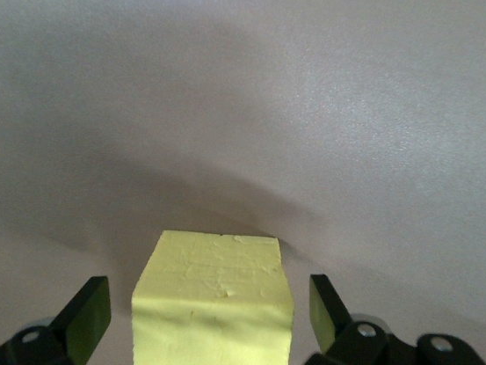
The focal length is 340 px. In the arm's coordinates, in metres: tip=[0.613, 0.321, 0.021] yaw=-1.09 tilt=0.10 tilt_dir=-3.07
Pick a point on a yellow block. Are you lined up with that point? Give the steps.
Yellow block: pixel (213, 299)
Spot straight below the gripper: (209, 279)
Offset right in the picture ≈ 0.006 m
Offset up in the picture ≈ 0.016 m (as if seen from straight overhead; perspective puts the point's pixel below the landing spot)
Picture right, in the arm's axes = (cos(yaw), sin(yaw)) = (cos(-1.09), sin(-1.09)) = (0.462, -0.887)
Picture up, in the arm's axes = (-sin(yaw), cos(yaw)) = (0.887, 0.462)
Move = offset right · picture right + offset up · picture up = 0.006 · (0.462, -0.887) + 0.016 · (0.887, 0.462) = (0.017, 0.002) m
Goal = tip + move = (0.613, 0.321) + (0.017, 0.002) = (0.630, 0.323) m
Length of the move = √(0.017² + 0.002²) = 0.017 m
Lined up (within 0.02 m)? 0.017 < 0.02, so yes
